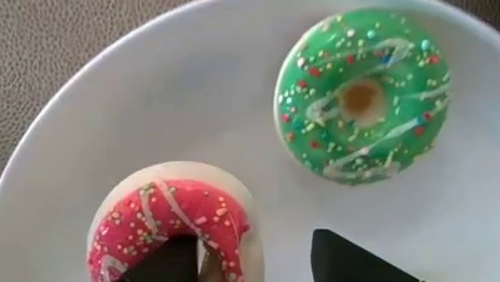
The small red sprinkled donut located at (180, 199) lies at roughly 9.5 centimetres from the camera.
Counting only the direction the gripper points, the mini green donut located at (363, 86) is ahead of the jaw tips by 2.1 centimetres.
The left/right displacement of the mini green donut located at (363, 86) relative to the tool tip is 2.9 centimetres right.
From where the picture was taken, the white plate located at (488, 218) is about 14.2 centimetres away.
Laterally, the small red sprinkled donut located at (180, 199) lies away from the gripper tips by 2.1 centimetres left.
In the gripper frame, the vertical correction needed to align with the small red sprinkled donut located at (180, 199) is 1.9 centimetres up.
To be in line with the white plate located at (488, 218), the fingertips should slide 8.3 centimetres right.
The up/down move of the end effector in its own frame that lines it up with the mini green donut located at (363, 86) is 4.1 centimetres up.
